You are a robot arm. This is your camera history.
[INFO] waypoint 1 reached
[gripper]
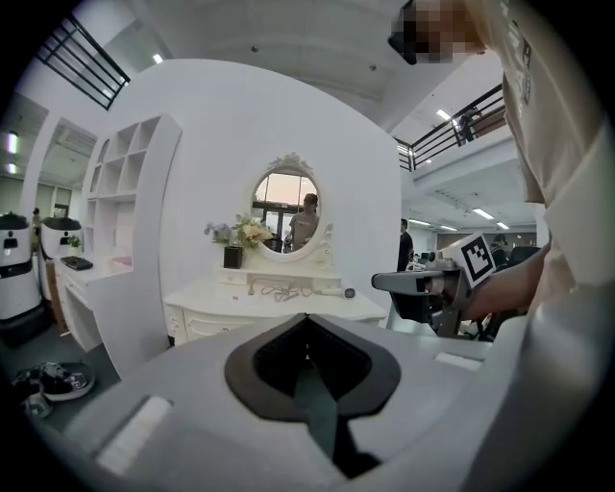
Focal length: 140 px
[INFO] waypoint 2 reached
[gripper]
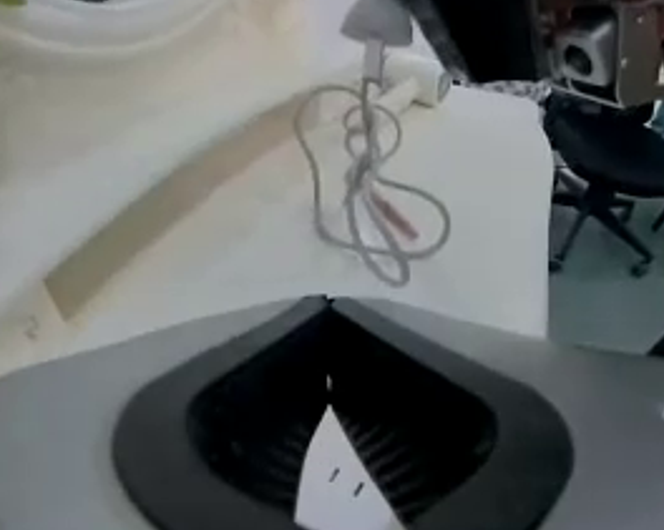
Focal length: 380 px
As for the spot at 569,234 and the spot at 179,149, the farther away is the spot at 569,234.
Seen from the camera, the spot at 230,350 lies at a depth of 0.089 m.
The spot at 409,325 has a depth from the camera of 0.102 m.
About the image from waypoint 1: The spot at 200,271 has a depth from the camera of 0.871 m.
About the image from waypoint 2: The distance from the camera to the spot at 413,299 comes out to 0.317 m.
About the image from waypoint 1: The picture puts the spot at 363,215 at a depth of 1.027 m.
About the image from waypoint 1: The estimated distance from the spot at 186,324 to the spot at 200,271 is 0.481 m.
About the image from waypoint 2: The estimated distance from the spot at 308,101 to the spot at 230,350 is 0.468 m.
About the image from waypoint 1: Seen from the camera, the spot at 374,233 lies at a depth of 1.048 m.
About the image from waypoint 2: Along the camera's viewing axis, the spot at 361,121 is 0.511 m out.
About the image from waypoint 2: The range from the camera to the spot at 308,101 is 0.489 m.
